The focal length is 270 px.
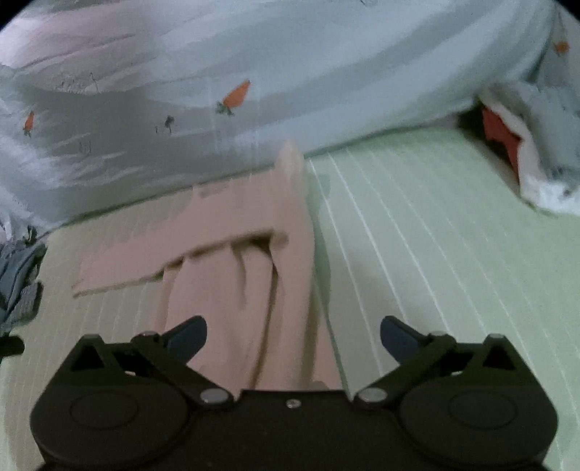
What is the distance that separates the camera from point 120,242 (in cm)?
39.9

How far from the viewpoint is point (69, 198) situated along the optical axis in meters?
0.44

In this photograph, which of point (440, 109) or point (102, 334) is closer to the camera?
point (102, 334)

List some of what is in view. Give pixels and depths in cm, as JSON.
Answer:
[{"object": "mat", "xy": [435, 236], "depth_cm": 29.1}, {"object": "pink garment", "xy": [247, 275], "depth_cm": 29.1}]

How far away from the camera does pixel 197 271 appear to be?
30.5 centimetres

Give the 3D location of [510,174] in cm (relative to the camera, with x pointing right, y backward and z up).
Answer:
(39.1, -35.5, 14.3)

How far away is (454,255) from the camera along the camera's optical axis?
0.871 feet

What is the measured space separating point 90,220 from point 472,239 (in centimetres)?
73.0

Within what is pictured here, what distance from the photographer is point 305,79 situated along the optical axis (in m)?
0.34

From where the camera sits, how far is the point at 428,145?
453 millimetres

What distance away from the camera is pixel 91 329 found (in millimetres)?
277

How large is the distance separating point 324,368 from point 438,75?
1.586 feet

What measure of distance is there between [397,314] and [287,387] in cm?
11.9

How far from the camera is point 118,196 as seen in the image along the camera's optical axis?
1.529 feet

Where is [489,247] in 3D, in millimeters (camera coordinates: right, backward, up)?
(235, -263, 8)

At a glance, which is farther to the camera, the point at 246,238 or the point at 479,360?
the point at 246,238

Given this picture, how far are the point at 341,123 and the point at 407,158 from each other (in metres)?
0.13

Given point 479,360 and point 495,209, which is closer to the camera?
point 479,360
